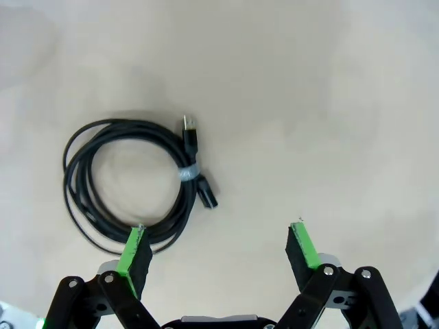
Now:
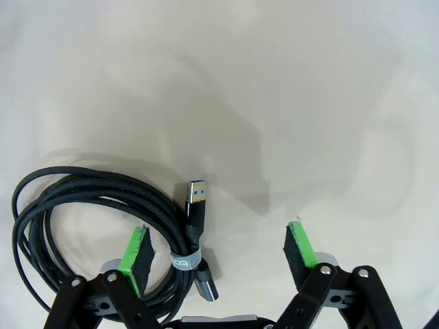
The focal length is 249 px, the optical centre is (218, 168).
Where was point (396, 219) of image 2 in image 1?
[359, 136]
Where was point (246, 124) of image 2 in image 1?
[214, 74]
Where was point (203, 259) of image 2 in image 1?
[201, 173]
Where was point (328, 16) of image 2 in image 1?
out of view
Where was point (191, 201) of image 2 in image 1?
[185, 129]
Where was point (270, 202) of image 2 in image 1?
[242, 125]
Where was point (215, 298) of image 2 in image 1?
[214, 205]
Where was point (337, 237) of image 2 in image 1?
[305, 152]
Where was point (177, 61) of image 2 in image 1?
[165, 44]
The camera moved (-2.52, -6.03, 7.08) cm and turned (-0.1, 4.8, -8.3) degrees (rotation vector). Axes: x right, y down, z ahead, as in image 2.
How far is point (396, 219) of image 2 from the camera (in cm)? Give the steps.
Same point in image 1: (359, 136)
Lens distortion: too large to triangulate
Depth by eye ≈ 18.1 cm
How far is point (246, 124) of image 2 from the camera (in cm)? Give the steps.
Same point in image 1: (214, 74)
Lens distortion: too large to triangulate
Depth by eye ≈ 14.1 cm
